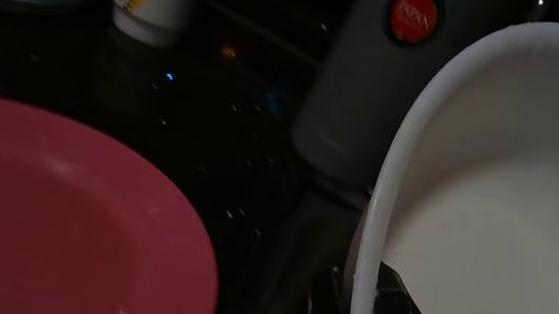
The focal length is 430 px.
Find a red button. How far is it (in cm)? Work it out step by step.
Pixel: (413, 15)
Endpoints: (390, 15), (437, 15)
Size in the image = 437 − 390 = 47 px
Actual size ≈ 3.9 cm
Distance from the camera = focal length × actual size / size in the image = 430 × 3.9 / 47 = 35.7 cm
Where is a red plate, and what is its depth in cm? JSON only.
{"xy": [93, 272], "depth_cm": 22.6}
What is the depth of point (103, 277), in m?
0.23
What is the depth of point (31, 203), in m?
0.24
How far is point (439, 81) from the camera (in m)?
0.08
